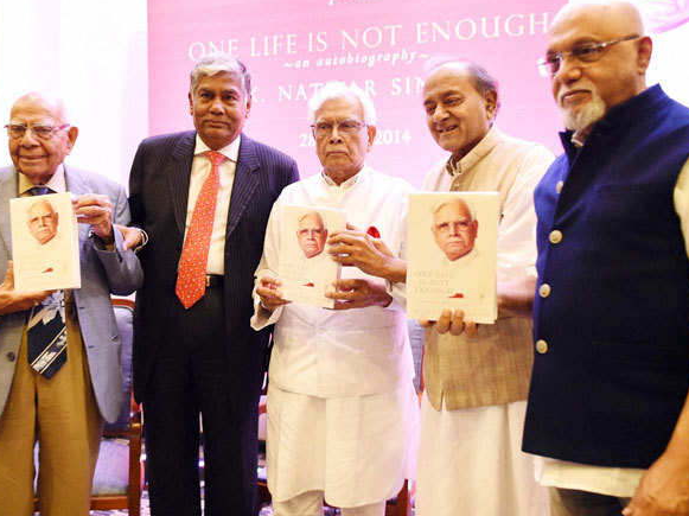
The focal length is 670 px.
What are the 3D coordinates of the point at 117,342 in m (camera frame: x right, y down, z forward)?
(-0.82, 0.30, 2.41)

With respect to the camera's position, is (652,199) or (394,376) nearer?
(652,199)

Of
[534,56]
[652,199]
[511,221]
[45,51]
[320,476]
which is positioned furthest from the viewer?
[45,51]

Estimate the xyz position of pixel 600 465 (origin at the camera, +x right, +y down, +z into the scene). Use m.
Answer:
(0.52, 0.42, 1.36)

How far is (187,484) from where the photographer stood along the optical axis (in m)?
2.52

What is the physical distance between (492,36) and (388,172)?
0.90 metres

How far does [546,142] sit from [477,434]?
2.01 metres

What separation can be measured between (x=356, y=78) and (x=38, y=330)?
2.24 meters

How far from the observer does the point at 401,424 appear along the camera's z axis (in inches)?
89.4

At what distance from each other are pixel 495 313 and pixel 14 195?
1.73 m

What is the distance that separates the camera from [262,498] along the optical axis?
3.15 metres

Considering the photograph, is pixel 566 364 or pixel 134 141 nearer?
pixel 566 364

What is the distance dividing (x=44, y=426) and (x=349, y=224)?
1.28m

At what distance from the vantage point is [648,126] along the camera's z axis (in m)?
1.39

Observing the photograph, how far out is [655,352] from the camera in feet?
4.33

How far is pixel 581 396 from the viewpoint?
1.39 metres

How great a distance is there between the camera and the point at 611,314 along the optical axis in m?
1.36

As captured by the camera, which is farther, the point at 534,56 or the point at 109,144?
the point at 109,144

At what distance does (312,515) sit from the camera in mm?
2304

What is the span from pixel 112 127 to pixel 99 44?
541mm

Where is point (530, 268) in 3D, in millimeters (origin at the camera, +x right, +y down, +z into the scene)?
(497, 28, 1787)

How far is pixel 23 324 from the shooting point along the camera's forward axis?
2.28 meters

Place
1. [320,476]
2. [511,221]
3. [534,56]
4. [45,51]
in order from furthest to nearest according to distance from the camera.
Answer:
[45,51]
[534,56]
[320,476]
[511,221]
